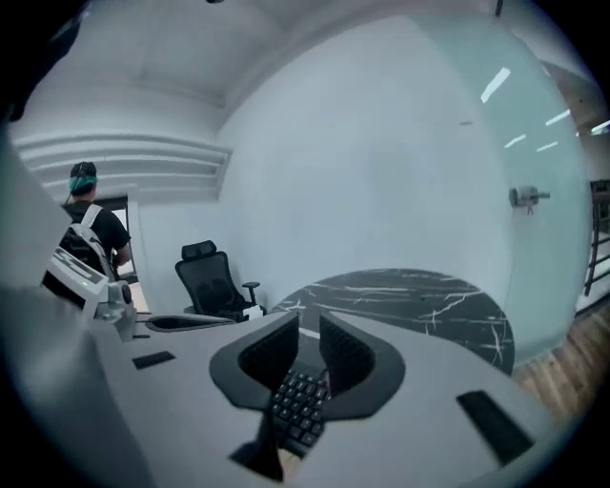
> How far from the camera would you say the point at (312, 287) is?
Roughly 73.7cm from the viewpoint.
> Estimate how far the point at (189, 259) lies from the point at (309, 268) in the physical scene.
Just about 116.7cm.
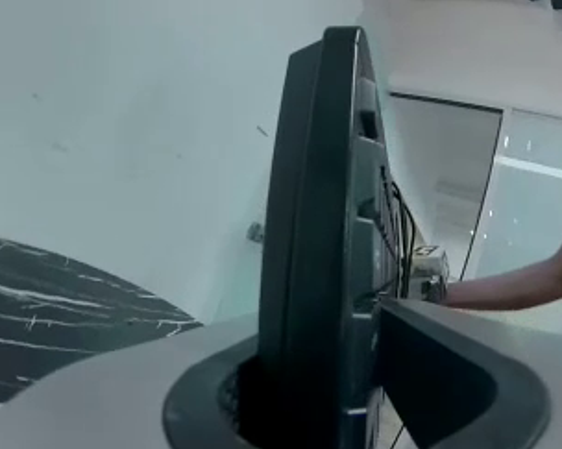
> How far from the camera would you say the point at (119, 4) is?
Roughly 60.7cm from the viewpoint.
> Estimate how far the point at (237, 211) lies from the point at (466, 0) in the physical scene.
Just about 268.5cm.
